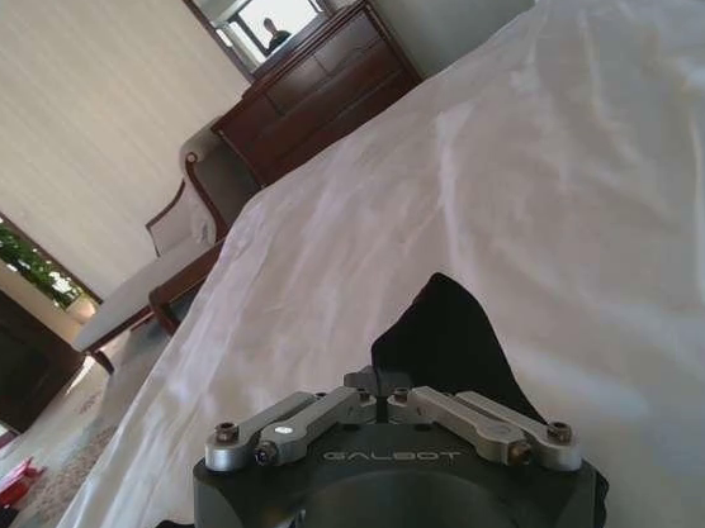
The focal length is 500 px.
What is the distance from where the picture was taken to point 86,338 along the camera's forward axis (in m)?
3.584

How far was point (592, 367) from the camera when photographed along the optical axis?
33.2 centimetres

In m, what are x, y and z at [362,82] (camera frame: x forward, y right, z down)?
(2.734, 0.053, -0.999)

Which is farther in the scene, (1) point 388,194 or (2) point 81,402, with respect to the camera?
(2) point 81,402

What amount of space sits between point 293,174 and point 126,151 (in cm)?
264.7

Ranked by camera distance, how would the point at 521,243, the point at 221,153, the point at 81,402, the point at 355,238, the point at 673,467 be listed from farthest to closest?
the point at 81,402 → the point at 221,153 → the point at 355,238 → the point at 521,243 → the point at 673,467

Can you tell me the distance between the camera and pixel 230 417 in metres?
0.573

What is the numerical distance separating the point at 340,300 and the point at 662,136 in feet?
1.257

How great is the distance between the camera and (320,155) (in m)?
1.372

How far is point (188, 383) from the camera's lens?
752 mm

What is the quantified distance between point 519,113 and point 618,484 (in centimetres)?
52.5

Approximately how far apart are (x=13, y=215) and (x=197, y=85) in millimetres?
1948

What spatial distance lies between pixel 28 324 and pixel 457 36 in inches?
170.03

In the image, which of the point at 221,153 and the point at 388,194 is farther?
the point at 221,153

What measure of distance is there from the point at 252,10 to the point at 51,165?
1.934 m

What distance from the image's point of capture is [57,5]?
3.082 m

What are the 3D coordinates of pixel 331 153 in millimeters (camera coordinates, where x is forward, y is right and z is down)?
(1302, -55, -289)

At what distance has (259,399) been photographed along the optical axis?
0.566 metres

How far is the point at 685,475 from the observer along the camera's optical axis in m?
0.251

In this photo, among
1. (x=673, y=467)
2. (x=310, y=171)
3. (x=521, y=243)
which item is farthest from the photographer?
(x=310, y=171)

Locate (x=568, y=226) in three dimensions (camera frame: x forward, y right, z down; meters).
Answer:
(0.446, 0.195, -0.034)

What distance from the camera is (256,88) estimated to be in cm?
279.7

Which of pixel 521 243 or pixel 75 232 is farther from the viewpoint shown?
pixel 75 232
